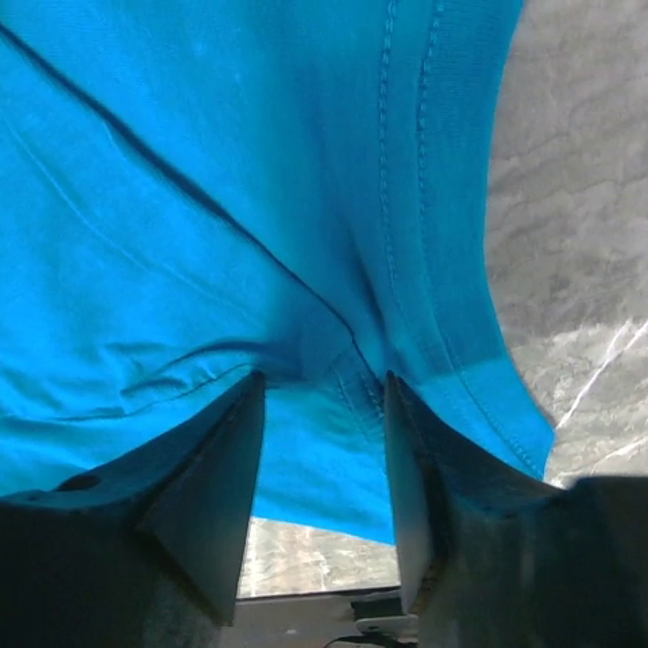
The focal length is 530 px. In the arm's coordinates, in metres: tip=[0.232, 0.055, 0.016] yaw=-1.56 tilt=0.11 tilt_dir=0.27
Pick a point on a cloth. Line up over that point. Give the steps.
Cloth: pixel (164, 199)
Spot straight below the gripper: (323, 380)
Error right in the image ≈ -0.032 m
Error up in the image ≈ 0.057 m
Image right, in the arm's axes = (cos(yaw), sin(yaw)) = (cos(-1.56), sin(-1.56)) = (0.011, -1.000)
Image up, in the arm's axes = (-sin(yaw), cos(yaw)) = (1.000, 0.011)
Move = error right * image right + error up * image up = -0.032 * (0.011, -1.000) + 0.057 * (1.000, 0.011) = (0.057, 0.033) m
Goal = tip + move = (0.232, 0.055) + (0.057, 0.033) = (0.289, 0.088) m
Distance to move = sqrt(0.057^2 + 0.033^2) = 0.066 m
Lined up before the move (within 0.02 m)? 0.066 >= 0.02, so no
